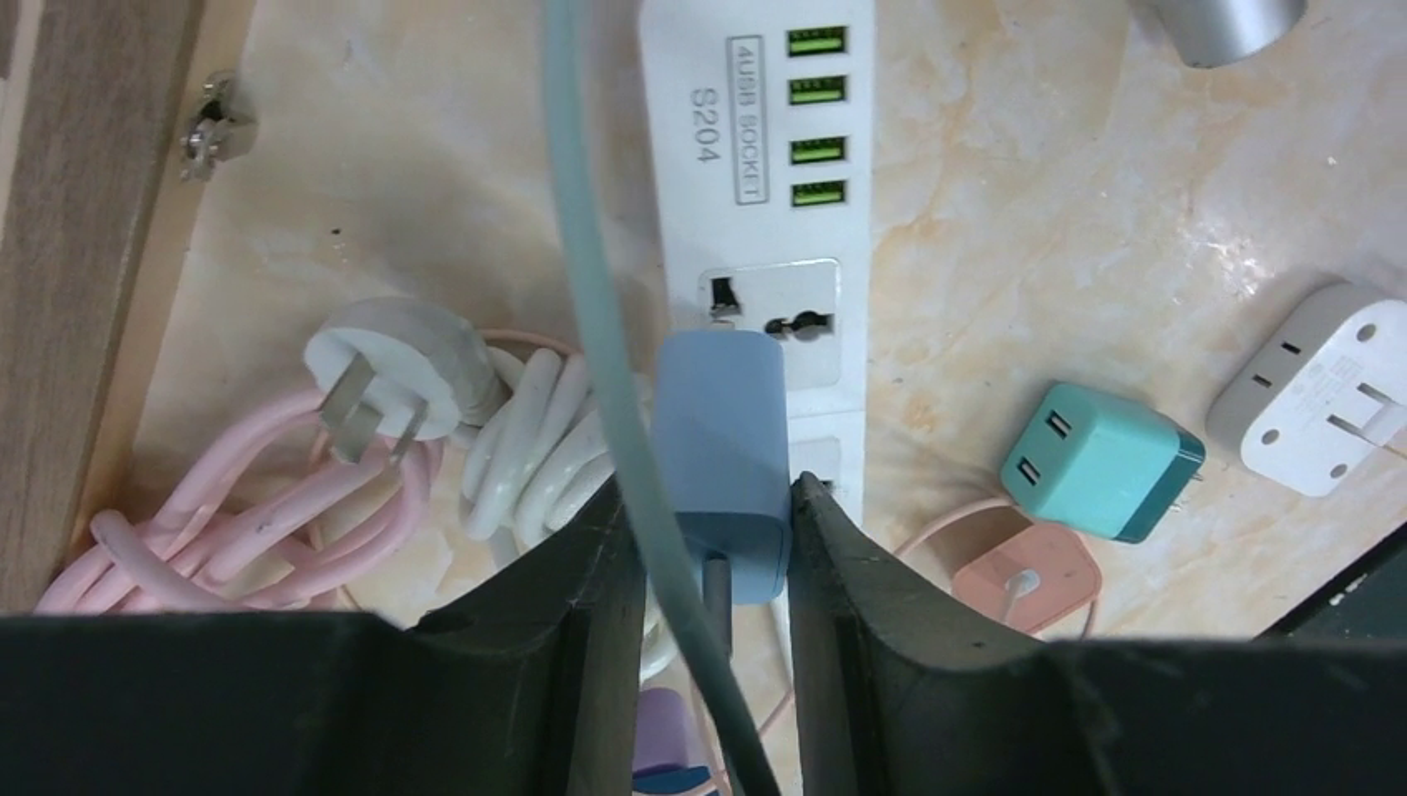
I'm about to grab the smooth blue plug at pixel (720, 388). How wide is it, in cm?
2.3 cm.

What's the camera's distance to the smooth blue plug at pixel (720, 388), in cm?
13.7 cm.

